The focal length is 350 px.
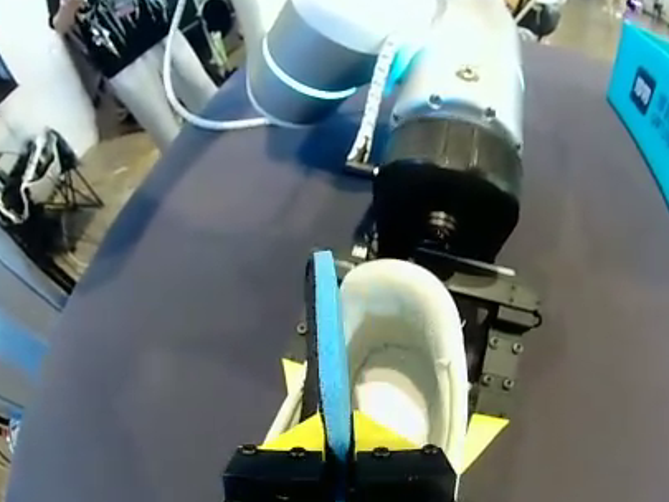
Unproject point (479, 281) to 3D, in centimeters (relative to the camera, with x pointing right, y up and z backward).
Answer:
(7.6, -1.5, -17.1)

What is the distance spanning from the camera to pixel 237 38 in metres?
3.222

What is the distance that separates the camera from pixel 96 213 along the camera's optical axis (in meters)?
1.768

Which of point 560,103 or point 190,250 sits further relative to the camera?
point 560,103

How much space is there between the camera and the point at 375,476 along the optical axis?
0.238 feet

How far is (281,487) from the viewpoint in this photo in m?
0.069

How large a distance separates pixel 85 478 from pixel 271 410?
0.184m

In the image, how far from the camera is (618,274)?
220 mm

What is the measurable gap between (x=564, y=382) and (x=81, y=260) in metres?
2.047

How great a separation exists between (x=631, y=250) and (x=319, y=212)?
0.963 ft

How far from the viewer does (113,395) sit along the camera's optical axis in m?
0.227

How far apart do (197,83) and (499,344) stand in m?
1.584

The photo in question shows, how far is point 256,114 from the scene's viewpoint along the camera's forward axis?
17.64 inches

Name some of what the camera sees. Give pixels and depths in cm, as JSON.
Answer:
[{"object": "thin blue insole", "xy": [327, 359], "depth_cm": 10.0}]

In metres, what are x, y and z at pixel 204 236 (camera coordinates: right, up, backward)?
(-0.124, 0.015, -0.315)

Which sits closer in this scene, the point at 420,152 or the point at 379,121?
the point at 420,152

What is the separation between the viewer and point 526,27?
5.138 ft

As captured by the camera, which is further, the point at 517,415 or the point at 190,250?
the point at 190,250
